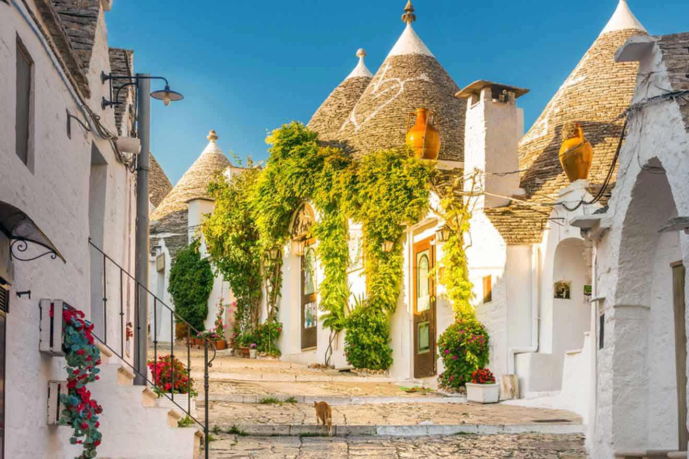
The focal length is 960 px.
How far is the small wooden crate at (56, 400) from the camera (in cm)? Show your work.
Edge pixels: (57, 380), (56, 425)
Actual span ≈ 34.4 cm
Span in pixels = √((57 - 56)² + (425 - 380)²) = 45 px
Depth = focal length × actual span / span in pixels = 960 × 34.4 / 45 = 733.9 cm
